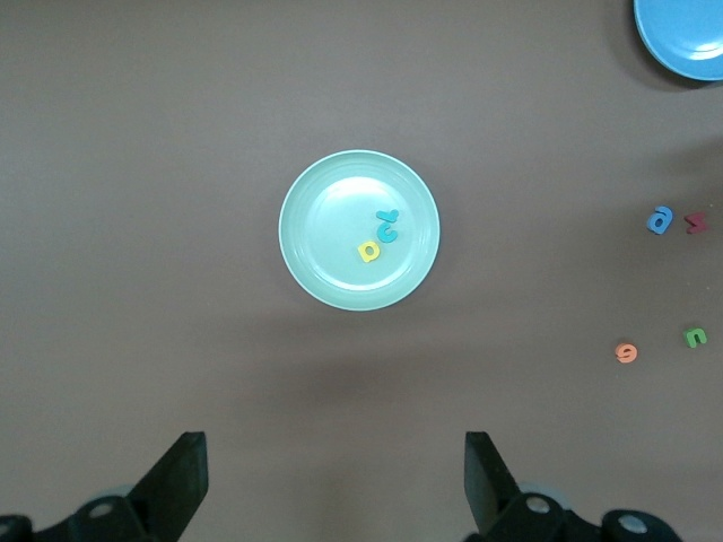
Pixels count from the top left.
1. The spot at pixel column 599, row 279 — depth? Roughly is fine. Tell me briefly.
The depth is 57 cm.
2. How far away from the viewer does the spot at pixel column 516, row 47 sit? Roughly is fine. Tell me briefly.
The spot at pixel column 516, row 47 sits about 53 cm away.
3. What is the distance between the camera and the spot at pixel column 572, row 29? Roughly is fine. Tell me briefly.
Approximately 53 cm.
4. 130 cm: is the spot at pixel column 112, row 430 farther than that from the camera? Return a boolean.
false
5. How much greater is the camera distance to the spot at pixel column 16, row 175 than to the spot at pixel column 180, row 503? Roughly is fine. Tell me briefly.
Around 42 cm, I think.
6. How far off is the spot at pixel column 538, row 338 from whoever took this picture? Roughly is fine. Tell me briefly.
That's 58 cm.
